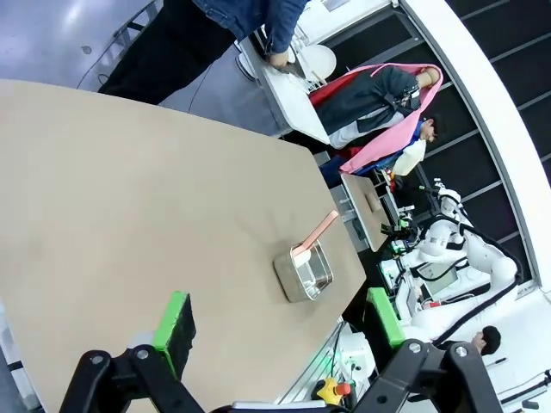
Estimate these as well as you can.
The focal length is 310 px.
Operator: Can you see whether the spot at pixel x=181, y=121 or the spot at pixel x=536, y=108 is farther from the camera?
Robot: the spot at pixel x=536, y=108
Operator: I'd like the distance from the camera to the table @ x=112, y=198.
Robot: It's 40cm away.
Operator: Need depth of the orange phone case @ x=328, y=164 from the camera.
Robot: I can't see the orange phone case here.
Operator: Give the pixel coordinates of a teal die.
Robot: This image doesn't seem to have a teal die in it.
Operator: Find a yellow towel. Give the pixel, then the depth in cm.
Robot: I can't tell, because I don't see any yellow towel.
